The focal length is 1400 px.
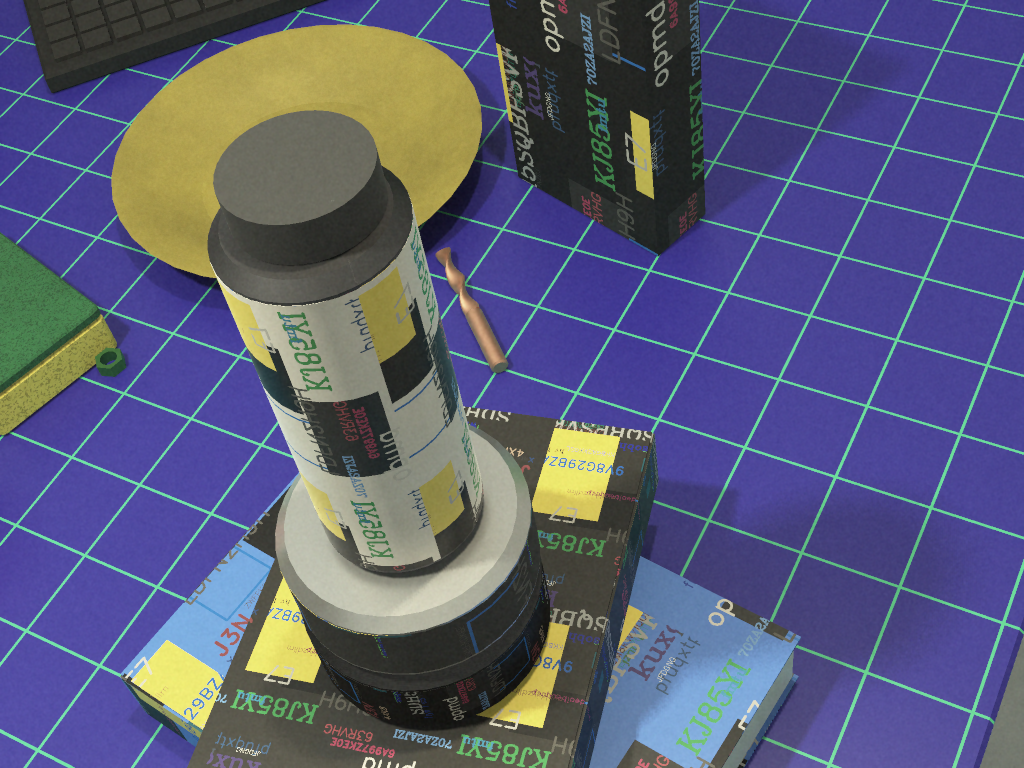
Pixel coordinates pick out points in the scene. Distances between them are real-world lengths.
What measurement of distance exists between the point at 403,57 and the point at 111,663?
37.9cm

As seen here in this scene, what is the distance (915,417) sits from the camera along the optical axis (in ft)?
2.027

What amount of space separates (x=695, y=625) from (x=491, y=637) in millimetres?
110

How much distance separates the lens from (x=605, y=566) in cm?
51.4

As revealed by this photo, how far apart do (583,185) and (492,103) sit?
0.112 metres

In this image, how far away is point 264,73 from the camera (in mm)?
808

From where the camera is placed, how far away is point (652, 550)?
593 millimetres

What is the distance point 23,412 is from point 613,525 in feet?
1.042

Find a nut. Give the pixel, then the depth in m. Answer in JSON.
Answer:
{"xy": [109, 357], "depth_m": 0.700}

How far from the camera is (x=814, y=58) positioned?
77.7 cm

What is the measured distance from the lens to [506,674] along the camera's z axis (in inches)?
18.61

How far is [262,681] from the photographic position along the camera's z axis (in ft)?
1.649

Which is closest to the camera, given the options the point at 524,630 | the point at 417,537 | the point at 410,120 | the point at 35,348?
the point at 417,537

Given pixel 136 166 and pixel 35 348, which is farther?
pixel 136 166

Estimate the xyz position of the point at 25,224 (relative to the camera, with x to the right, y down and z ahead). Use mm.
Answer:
(-269, -88, 775)

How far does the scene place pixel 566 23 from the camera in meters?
0.627

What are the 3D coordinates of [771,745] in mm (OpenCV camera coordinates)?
(99, 137, 532)

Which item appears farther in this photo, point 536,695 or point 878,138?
point 878,138

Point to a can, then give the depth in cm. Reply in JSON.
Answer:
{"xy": [362, 388], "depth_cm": 36.7}
